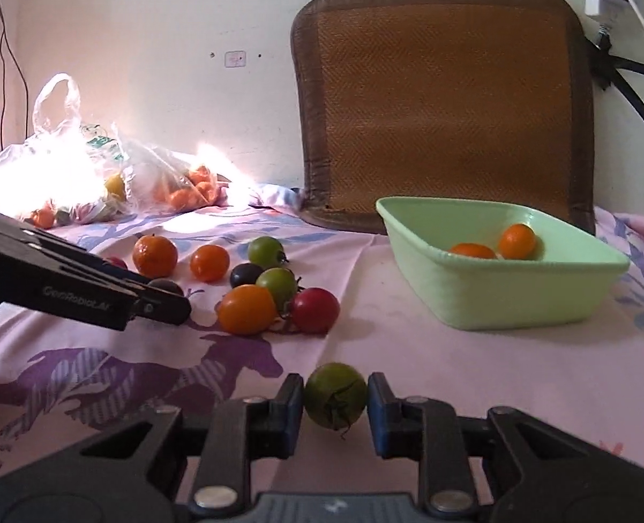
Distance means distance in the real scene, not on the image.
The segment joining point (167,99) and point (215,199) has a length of 19.1 cm.
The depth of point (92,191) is 49.6 cm.
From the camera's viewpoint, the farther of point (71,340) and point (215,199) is point (215,199).
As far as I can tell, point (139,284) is 21.7 cm from the camera.
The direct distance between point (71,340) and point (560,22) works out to 59.6 cm.
